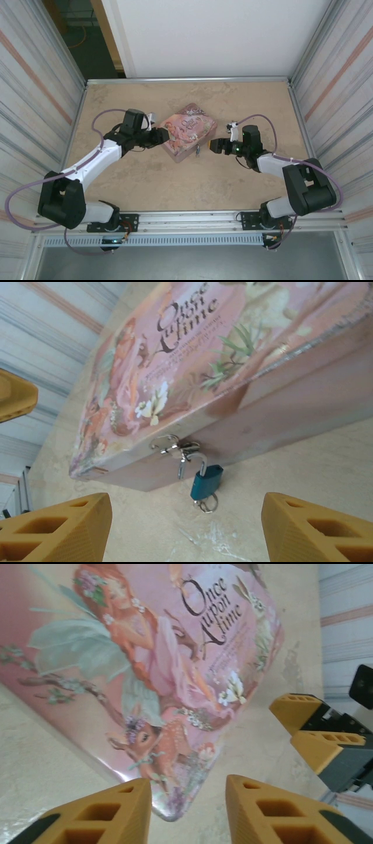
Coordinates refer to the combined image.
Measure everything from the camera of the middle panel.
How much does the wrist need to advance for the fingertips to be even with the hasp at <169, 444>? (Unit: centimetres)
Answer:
5.7cm
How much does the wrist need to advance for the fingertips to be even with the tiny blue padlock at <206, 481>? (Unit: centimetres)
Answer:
6.8cm
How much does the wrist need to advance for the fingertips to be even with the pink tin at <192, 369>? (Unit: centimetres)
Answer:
6.8cm
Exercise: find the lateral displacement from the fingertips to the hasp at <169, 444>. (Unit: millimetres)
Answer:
left by 12mm
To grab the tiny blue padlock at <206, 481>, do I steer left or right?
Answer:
right
